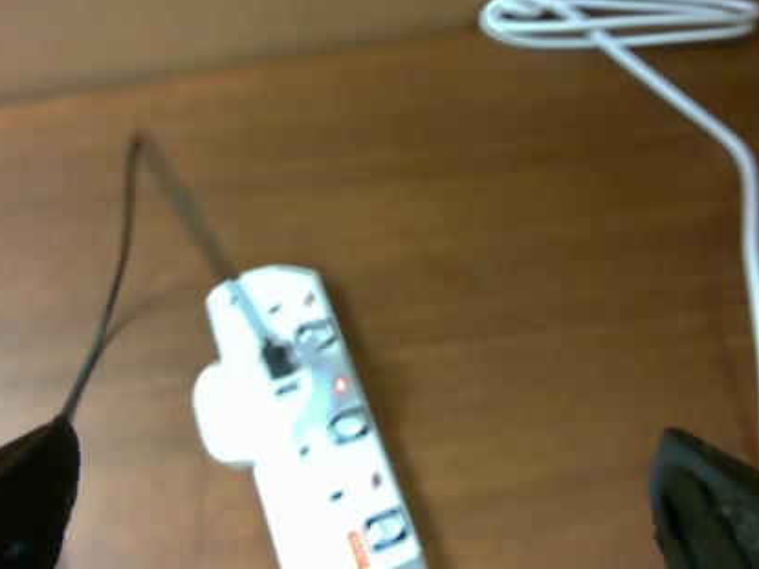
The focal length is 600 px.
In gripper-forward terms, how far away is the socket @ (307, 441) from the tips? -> Approximately 16 centimeters
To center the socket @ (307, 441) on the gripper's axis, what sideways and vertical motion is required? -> Left by 3 centimeters, down by 15 centimeters
